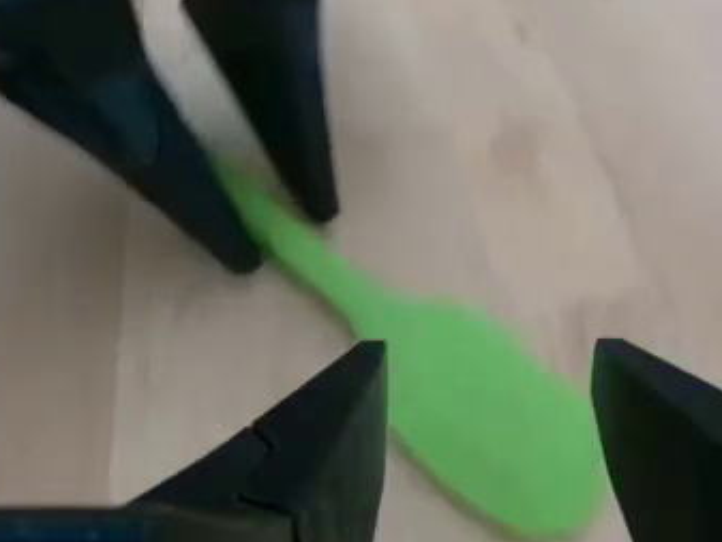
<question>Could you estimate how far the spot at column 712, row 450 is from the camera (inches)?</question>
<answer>2.7in</answer>
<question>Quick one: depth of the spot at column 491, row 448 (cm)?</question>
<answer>15.6cm</answer>
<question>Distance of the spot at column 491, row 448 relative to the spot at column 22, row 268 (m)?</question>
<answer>0.119m</answer>
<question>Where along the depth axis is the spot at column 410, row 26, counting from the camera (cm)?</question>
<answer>24.6cm</answer>
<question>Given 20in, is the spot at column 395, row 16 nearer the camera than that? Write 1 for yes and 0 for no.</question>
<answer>1</answer>
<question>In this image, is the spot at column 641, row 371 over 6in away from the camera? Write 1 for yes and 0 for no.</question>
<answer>0</answer>
